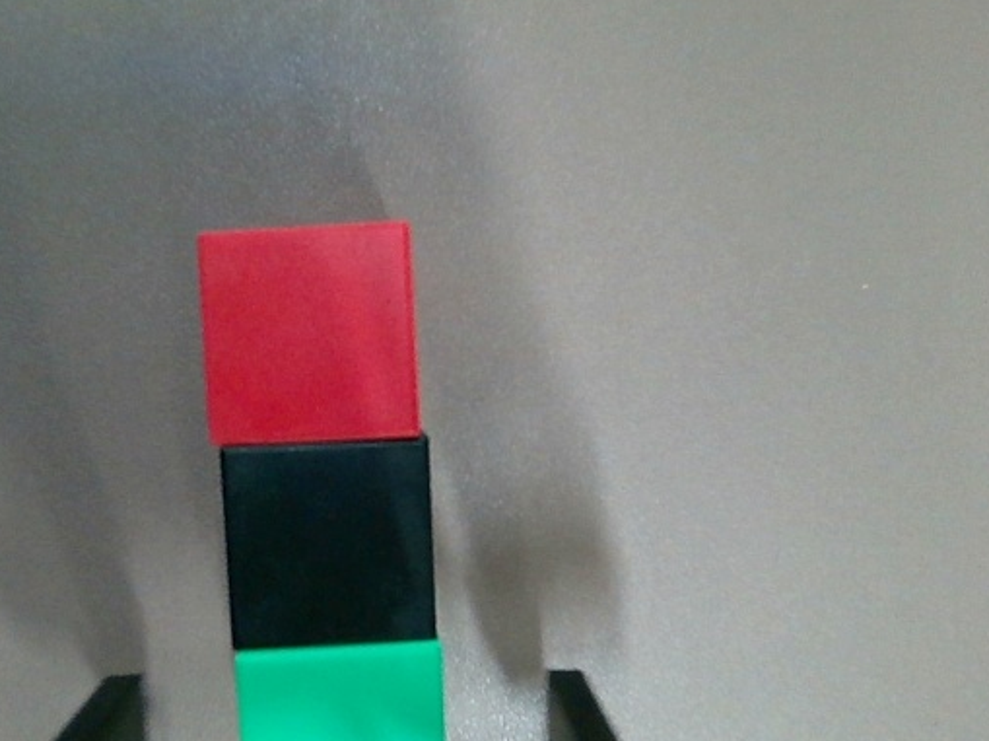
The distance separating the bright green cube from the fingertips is 4.1 centimetres.
